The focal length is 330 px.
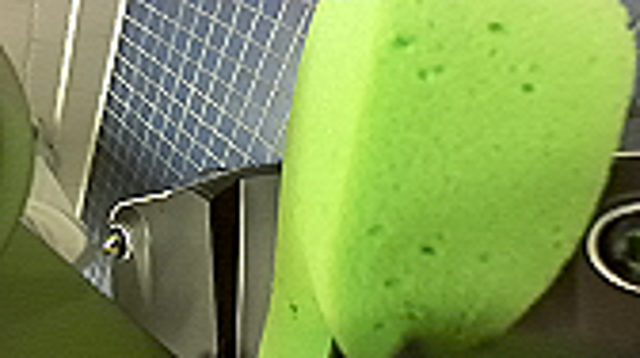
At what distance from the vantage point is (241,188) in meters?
0.415

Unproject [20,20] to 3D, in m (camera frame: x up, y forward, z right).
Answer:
(0.334, 0.684, -0.601)

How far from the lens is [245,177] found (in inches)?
16.60

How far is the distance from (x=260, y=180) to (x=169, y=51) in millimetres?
541

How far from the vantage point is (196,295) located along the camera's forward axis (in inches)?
15.36

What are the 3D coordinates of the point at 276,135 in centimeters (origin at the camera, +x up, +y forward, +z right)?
(9.2, 65.5, -6.8)

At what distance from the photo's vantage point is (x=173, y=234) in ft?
1.351

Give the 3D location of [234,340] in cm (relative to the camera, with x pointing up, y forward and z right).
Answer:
(-19.0, 39.5, -9.1)

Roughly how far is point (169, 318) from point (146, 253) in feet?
0.295

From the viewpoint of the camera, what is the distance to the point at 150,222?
43.5 centimetres

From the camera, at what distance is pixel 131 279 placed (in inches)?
18.03

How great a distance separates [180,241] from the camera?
405 millimetres

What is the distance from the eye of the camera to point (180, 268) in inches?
15.94

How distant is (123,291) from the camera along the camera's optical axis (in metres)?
0.469
